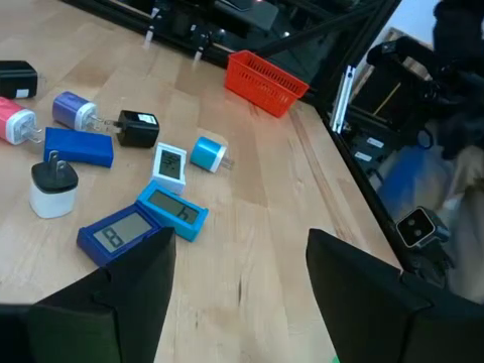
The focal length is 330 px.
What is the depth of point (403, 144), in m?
0.903
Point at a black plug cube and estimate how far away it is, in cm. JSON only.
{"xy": [10, 75], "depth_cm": 33.5}
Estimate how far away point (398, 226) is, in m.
0.461
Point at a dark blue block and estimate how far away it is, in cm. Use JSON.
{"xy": [82, 146], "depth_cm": 31.5}
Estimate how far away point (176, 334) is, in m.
0.229
